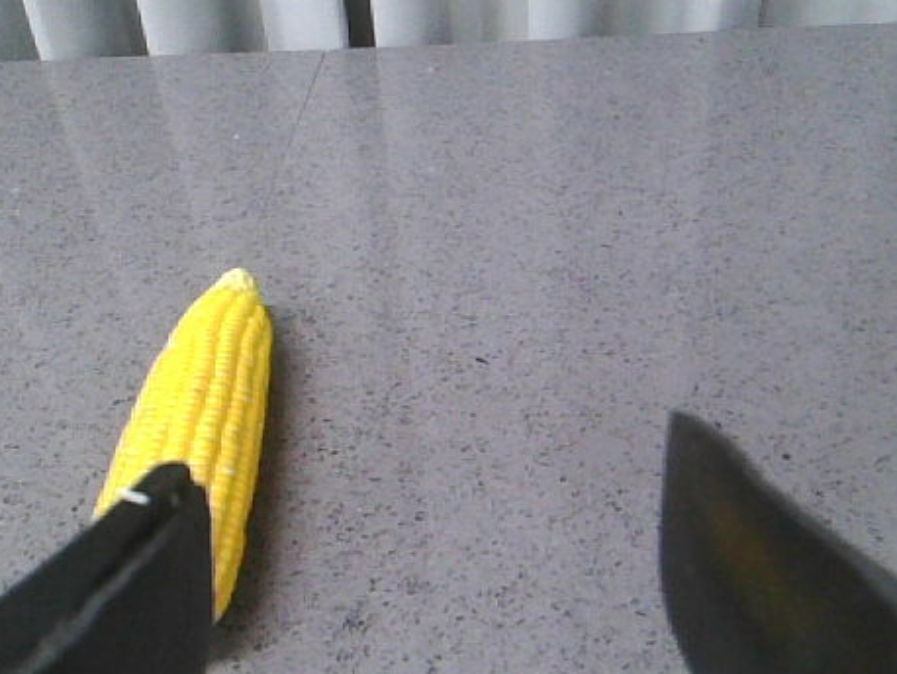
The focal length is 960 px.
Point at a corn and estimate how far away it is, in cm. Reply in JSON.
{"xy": [200, 404], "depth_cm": 33.9}
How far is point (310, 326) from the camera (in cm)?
44.9
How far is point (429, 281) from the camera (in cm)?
47.2
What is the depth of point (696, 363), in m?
0.408
